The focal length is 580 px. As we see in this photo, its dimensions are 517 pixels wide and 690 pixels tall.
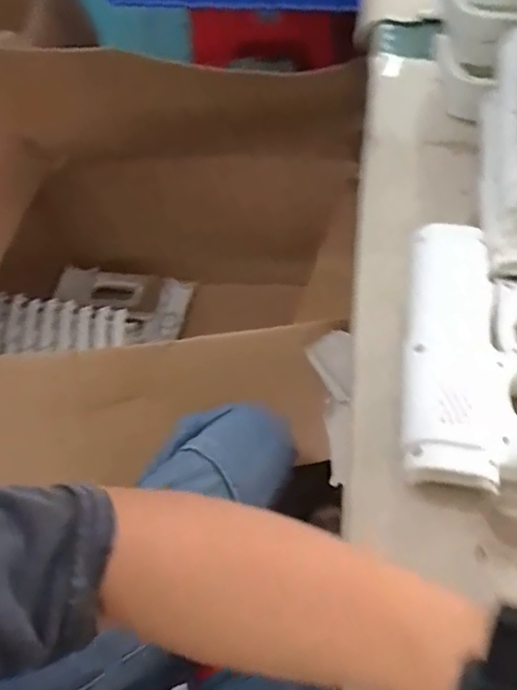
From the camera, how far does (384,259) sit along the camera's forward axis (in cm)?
52.9

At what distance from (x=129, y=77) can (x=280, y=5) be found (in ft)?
1.295

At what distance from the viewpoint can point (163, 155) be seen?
1.180m

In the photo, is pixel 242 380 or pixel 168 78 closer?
pixel 242 380

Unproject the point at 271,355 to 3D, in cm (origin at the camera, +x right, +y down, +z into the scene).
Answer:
(2.3, 1.4, 85.3)

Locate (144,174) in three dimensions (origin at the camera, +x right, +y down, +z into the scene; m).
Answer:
(-0.221, -0.345, 1.215)

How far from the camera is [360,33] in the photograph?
70.1 centimetres

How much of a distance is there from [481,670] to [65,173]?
1145 mm

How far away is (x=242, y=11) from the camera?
1.167 m

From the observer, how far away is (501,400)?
1.286 feet

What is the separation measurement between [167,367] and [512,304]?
540 millimetres

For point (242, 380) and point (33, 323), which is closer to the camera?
point (242, 380)

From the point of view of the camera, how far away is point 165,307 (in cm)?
136.9

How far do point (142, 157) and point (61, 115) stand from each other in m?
0.172

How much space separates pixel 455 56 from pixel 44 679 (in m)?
0.662

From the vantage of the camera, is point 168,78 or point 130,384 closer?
point 130,384

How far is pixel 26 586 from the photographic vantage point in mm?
266

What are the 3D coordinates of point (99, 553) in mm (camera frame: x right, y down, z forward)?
(-70, 95, 283)

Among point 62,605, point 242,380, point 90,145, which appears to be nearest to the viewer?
point 62,605

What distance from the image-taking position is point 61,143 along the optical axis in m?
1.114

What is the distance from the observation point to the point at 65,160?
1148mm

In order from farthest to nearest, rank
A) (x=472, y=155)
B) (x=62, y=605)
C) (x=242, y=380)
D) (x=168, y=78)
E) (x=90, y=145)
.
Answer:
(x=90, y=145), (x=168, y=78), (x=242, y=380), (x=472, y=155), (x=62, y=605)

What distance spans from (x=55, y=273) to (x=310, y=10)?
2.513ft
